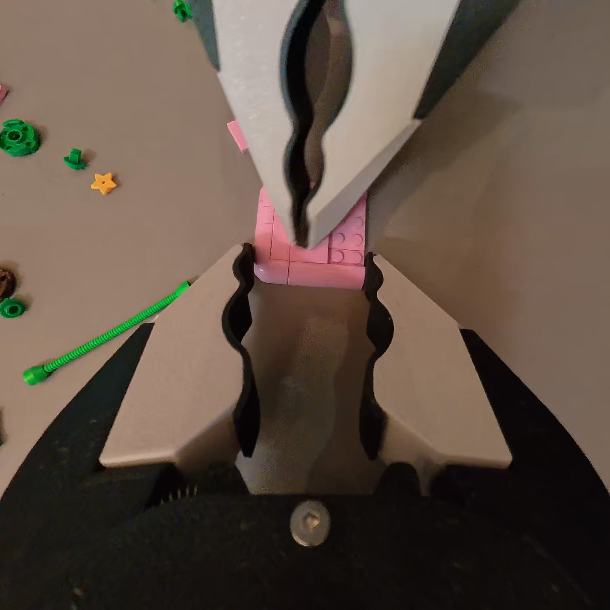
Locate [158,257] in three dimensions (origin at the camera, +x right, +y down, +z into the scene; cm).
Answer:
(-6.3, -2.2, 15.1)

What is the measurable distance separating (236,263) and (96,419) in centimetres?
6.4

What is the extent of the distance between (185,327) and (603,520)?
9.3cm

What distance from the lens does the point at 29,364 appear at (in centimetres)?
14.1

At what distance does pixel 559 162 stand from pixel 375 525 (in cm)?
19.6

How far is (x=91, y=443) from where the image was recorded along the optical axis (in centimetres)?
6.7

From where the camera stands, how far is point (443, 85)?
80 mm

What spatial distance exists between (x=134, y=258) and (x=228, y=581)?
0.133m

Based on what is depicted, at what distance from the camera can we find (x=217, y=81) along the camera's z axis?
0.166 metres

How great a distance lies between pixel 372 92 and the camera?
86mm

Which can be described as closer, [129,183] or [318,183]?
[318,183]

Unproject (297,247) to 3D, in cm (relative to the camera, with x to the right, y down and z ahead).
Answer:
(-0.3, -2.5, 14.5)

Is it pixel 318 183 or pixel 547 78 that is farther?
pixel 547 78

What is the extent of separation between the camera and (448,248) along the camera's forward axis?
0.515ft

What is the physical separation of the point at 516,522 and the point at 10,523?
0.258ft

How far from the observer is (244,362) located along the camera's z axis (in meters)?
0.083

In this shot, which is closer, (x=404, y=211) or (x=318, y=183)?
(x=318, y=183)

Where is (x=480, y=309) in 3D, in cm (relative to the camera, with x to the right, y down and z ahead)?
(7.9, 0.1, 15.3)

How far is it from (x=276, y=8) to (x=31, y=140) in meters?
0.134

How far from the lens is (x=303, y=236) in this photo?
13.2 centimetres

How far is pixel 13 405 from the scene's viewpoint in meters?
0.138
